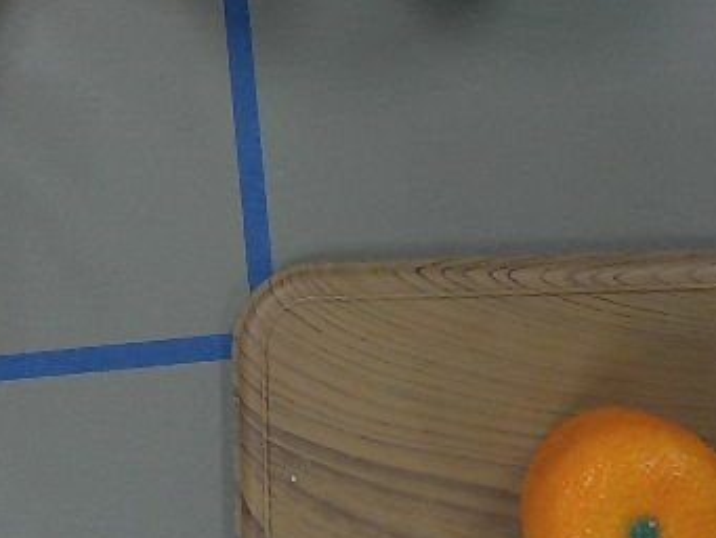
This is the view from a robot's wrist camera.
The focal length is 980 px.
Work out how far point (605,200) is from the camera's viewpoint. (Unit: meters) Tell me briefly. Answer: Its depth is about 0.373 meters.
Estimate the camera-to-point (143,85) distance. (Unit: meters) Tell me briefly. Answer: About 0.385 meters from the camera.
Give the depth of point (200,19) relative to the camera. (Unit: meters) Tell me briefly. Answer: About 0.385 meters.
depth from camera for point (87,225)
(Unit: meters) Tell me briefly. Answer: Its depth is about 0.384 meters.
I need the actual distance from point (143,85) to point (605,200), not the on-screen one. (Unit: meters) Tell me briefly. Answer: It comes to 0.187 meters.
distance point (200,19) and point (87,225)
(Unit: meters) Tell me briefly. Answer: That's roughly 0.093 meters.
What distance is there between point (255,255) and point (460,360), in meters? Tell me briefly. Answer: It comes to 0.089 meters.
